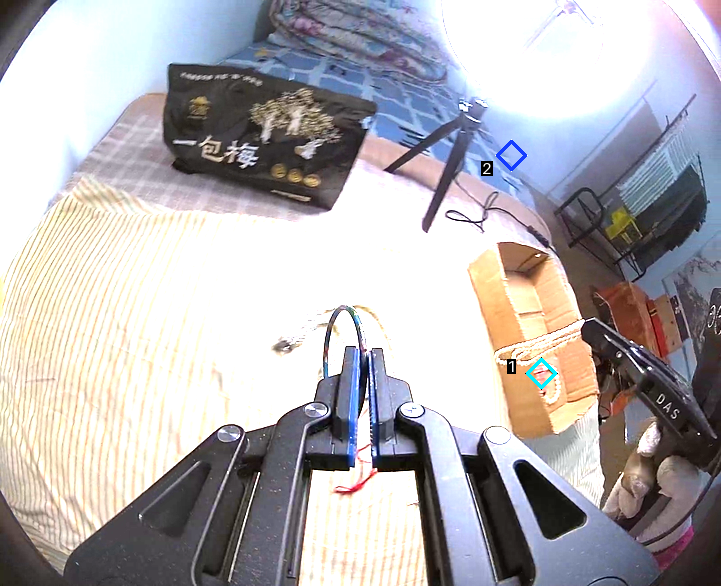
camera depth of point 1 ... 0.331 m
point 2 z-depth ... 1.606 m
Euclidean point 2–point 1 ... 1.831 m
